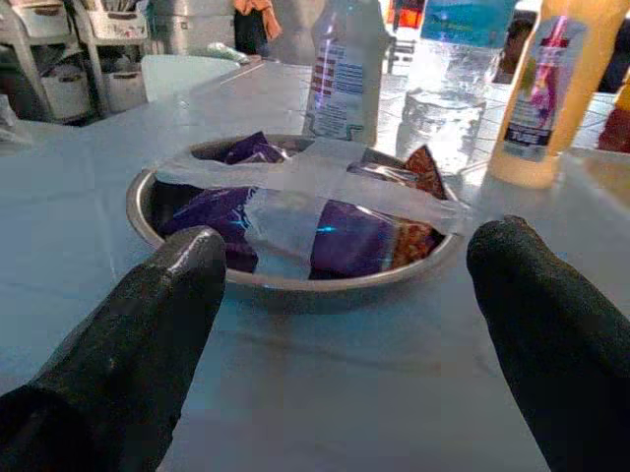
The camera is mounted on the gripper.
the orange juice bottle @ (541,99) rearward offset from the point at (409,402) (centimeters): 15.9
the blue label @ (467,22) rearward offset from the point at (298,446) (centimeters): 15.2
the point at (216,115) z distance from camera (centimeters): 43.7
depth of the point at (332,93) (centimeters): 27.9
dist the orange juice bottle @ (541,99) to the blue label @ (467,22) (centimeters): 8.1
